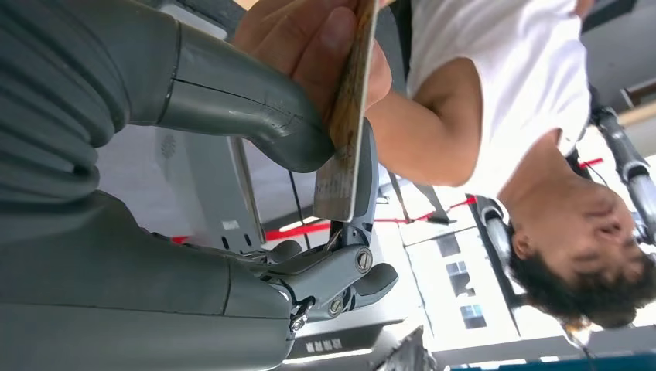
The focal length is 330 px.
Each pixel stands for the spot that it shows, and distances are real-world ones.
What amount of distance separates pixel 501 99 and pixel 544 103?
3.37 inches

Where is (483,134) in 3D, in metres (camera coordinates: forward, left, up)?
(0.540, -0.255, 0.091)

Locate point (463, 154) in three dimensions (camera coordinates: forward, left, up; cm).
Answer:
(54.9, -22.6, 5.9)

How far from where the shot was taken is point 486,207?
1487mm

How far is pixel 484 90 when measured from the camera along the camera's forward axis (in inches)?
20.93

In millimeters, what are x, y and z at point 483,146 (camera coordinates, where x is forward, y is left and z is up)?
(546, -257, 72)

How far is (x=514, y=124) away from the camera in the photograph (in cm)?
55.1

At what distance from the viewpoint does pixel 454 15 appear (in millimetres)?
571

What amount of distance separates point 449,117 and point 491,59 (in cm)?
11.4

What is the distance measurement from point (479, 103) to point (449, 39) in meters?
0.137

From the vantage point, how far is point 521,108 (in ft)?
1.796

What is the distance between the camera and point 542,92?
0.555m

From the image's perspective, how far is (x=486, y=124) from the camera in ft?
1.760

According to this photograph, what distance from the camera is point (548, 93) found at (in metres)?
0.556

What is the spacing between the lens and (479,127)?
53.7cm
